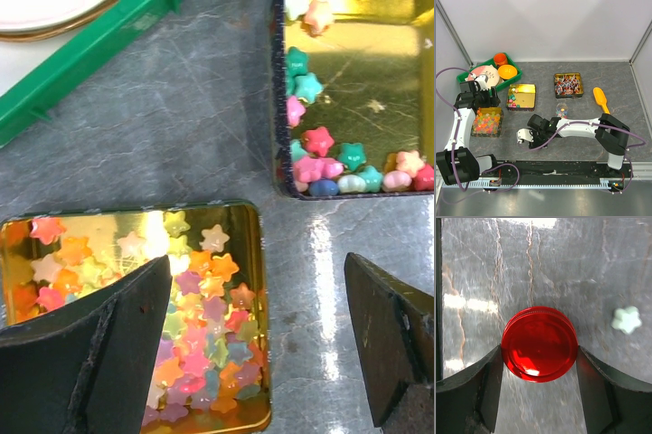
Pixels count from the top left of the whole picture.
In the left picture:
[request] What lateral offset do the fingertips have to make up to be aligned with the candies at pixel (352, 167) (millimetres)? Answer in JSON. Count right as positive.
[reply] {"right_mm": 77}
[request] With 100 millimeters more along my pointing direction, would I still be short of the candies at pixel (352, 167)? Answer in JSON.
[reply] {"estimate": true}
